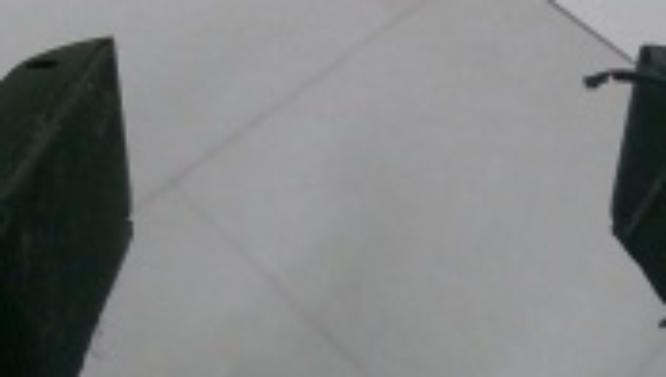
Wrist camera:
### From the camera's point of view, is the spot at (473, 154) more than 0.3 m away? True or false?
False

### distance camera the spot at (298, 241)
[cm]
16.4 cm from the camera.

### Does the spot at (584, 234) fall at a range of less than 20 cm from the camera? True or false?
True

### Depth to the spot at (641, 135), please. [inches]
That's 4.2 in.

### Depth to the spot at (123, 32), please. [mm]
The depth is 189 mm.

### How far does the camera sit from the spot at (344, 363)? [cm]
About 15.2 cm from the camera.

